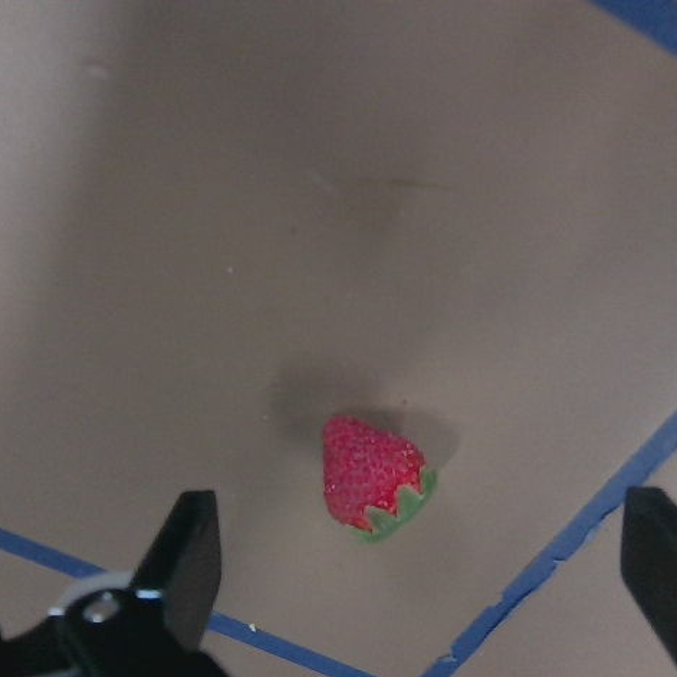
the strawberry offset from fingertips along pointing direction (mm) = 23
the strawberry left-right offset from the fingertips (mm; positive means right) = -9
